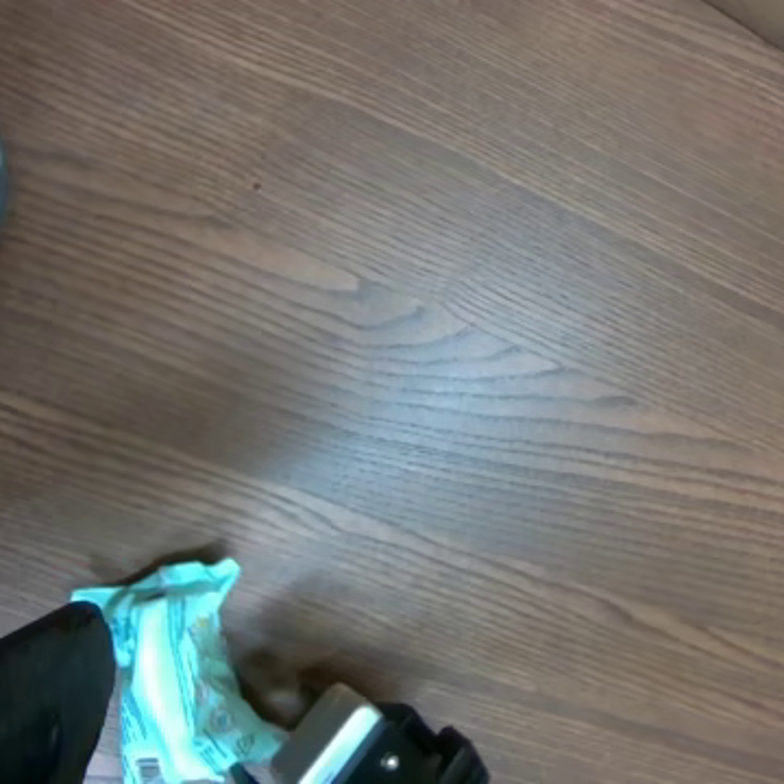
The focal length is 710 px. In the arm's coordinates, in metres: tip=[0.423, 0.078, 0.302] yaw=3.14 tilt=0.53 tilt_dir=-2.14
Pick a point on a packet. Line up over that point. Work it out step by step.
Packet: pixel (166, 652)
Where the gripper would land: (304, 444)
Error right in the image: about -0.068 m
Error up in the image: about -0.095 m
Image right, in the arm's axes = (cos(yaw), sin(yaw)) = (cos(3.14), sin(3.14)) = (-1.000, 0.002)
Image up, in the arm's axes = (-sin(yaw), cos(yaw)) = (-0.002, -1.000)
Move = error right * image right + error up * image up = -0.068 * (-1.000, 0.002) + (-0.095) * (-0.002, -1.000) = (0.068, 0.095) m
Target = tip + move = (0.423, 0.078) + (0.068, 0.095) = (0.491, 0.173) m
Length of the move = sqrt(0.068^2 + 0.095^2) = 0.117 m
Lined up already (within 0.02 m)? 0.117 >= 0.02, so no
